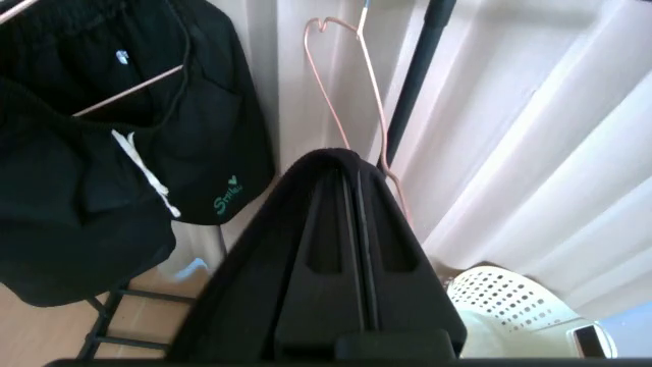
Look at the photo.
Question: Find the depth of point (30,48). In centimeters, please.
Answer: Around 33.8 cm.

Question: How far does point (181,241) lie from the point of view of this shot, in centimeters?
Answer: Around 111.5 cm.

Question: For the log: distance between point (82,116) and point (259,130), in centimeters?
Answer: Around 33.0 cm.

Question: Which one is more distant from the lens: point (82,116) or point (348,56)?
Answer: Point (348,56).

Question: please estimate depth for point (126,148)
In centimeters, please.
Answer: Around 40.6 cm.

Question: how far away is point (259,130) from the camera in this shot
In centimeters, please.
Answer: Around 68.3 cm.

